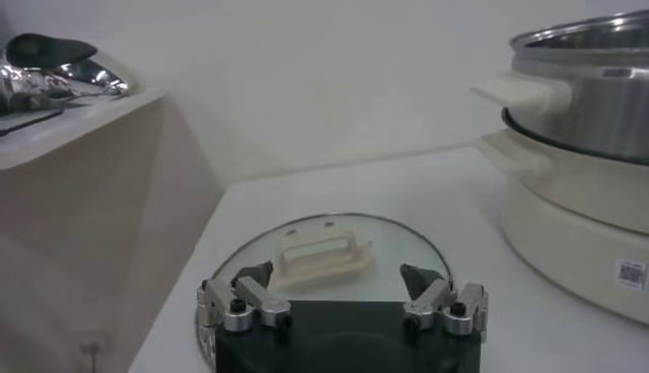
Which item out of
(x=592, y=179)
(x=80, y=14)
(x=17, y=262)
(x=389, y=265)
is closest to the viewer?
(x=592, y=179)

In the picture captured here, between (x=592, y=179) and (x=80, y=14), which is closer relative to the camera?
(x=592, y=179)

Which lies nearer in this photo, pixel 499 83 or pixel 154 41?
pixel 499 83

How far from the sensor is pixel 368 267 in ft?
1.279

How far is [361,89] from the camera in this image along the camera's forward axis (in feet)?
1.979

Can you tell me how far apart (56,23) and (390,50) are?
568 mm

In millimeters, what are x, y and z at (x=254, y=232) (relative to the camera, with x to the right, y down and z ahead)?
(-107, 66, 495)

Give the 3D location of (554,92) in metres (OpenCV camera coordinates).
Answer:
(0.171, -0.071, 0.247)

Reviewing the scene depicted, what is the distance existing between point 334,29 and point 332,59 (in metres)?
0.047

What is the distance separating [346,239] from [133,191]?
0.548 meters

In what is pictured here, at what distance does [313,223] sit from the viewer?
0.482m

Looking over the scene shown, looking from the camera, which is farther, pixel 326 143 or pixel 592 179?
pixel 326 143

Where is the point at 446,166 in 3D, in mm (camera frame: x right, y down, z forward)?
(210, -37, 579)

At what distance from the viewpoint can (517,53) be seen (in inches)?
11.72

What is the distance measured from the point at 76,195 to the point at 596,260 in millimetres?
863

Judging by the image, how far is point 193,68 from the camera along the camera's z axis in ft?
1.932

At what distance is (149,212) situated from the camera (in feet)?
2.353

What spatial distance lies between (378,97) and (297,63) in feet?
0.518

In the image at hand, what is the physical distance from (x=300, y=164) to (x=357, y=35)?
0.843ft

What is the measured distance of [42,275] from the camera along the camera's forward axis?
792 mm

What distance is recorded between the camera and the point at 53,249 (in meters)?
0.759

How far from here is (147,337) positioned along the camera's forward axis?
13.91 inches

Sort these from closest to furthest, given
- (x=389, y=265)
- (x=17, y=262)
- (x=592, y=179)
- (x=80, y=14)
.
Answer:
(x=592, y=179) → (x=389, y=265) → (x=80, y=14) → (x=17, y=262)
